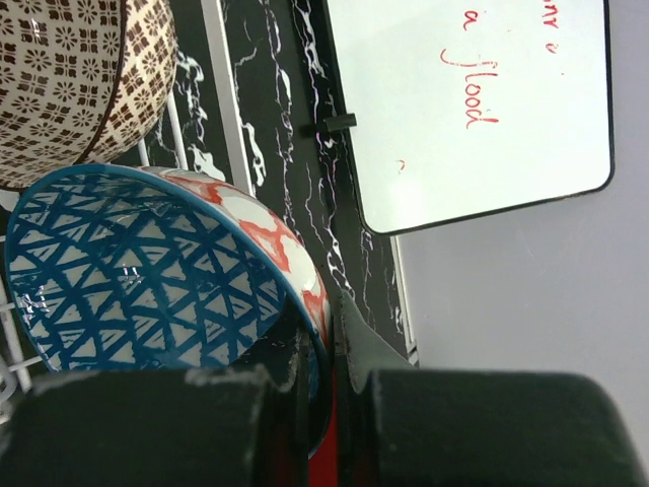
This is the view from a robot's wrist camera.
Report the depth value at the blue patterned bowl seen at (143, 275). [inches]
6.3
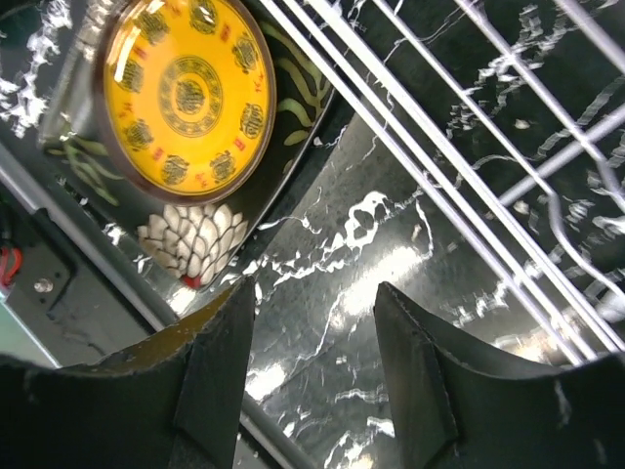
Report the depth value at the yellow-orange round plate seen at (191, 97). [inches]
10.6
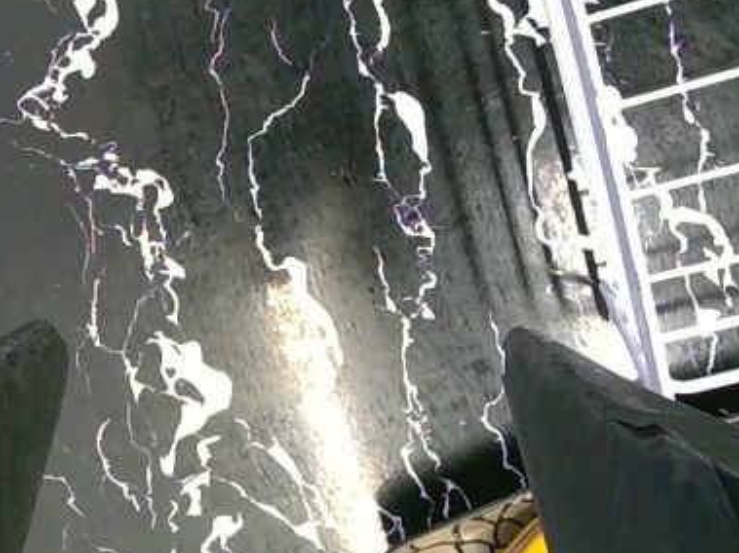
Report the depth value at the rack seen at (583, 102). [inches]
10.7
